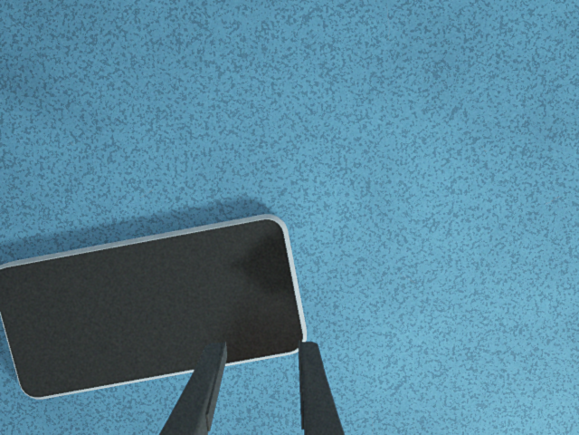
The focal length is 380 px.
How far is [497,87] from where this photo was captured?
0.18 meters

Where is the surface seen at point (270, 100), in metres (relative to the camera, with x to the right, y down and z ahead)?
(-0.009, -0.057, 0.185)

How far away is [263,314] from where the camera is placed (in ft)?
0.62

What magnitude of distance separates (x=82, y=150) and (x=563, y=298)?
0.26 m

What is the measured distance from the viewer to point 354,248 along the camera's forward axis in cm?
19.3

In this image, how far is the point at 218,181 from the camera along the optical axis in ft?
0.62

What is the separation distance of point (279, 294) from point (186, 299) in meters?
0.05

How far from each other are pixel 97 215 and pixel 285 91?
0.11m

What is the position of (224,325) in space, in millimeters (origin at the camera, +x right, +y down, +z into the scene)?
(-32, 54, 189)

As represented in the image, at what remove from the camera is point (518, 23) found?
0.18m

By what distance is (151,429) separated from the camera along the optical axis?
20.3cm

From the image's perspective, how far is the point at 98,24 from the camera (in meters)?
0.18

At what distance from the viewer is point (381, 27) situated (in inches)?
7.16

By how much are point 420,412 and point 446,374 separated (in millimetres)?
25
